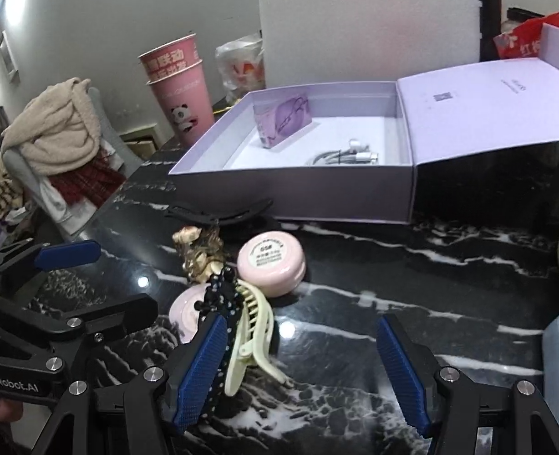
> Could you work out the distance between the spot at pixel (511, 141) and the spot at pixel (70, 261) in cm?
33.1
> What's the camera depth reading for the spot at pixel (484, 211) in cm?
20.3
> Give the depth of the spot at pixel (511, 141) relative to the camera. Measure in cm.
13.7
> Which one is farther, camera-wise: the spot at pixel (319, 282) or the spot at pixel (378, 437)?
spot at pixel (319, 282)
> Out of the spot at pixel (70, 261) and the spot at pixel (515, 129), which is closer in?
spot at pixel (515, 129)
